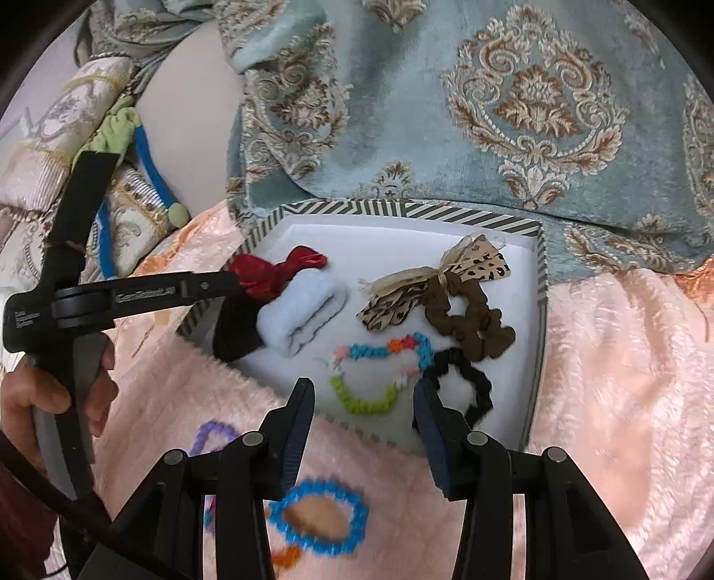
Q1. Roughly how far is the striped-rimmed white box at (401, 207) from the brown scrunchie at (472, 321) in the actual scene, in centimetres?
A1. approximately 15.8 centimetres

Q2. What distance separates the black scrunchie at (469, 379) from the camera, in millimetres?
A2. approximately 179 millimetres

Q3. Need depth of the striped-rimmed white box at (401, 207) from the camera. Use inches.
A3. approximately 11.1 inches

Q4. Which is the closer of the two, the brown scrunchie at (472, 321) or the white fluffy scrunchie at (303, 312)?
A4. the brown scrunchie

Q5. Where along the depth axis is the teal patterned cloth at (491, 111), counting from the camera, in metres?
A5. approximately 0.210 metres

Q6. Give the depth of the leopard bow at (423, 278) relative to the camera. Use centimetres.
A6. approximately 21.0 centimetres

